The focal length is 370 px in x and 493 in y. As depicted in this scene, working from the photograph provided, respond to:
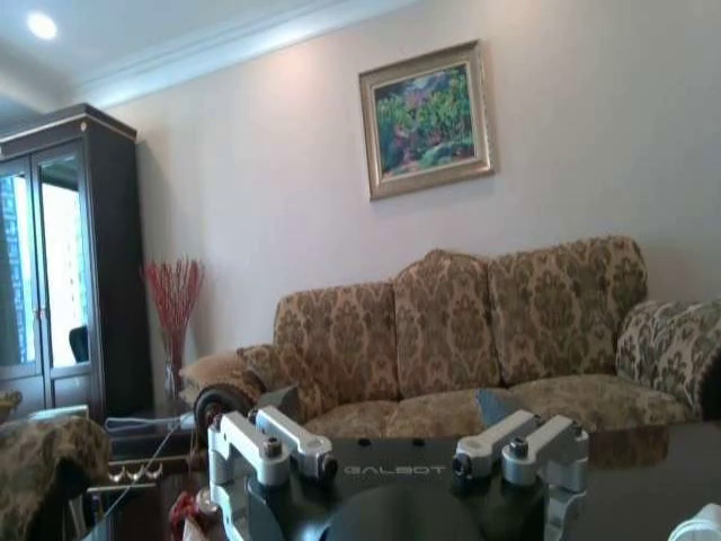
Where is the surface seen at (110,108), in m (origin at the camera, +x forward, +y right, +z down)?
(2.840, -2.005, -0.976)

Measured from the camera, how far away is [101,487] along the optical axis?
1.74 metres

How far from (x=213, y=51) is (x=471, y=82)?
6.038ft

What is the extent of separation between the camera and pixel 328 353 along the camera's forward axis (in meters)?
2.05

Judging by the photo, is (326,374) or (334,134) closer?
(326,374)

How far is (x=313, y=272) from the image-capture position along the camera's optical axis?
244.6 cm

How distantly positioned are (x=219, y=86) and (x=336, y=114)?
3.023ft

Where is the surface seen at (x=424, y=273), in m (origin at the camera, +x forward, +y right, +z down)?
(2.063, 0.330, -0.006)

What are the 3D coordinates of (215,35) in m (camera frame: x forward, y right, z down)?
(2.614, -1.082, -1.292)

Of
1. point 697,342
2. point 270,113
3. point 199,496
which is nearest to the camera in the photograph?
point 199,496

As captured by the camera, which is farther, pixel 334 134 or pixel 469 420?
pixel 334 134

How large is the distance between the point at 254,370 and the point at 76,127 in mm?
1833

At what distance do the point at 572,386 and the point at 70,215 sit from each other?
9.981 feet

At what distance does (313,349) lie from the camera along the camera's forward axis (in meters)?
2.07

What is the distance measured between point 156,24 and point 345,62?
1.34m

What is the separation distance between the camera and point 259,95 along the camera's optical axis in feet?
8.46

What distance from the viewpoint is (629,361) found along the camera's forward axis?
1.59 meters

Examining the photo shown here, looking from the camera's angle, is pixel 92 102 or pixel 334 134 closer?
pixel 334 134

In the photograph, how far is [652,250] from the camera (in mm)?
2012

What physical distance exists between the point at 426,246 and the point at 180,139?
1912 mm

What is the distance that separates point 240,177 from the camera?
258.9cm

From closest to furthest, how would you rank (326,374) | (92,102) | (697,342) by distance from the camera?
(697,342), (326,374), (92,102)

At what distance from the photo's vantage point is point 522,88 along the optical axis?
221.4 cm
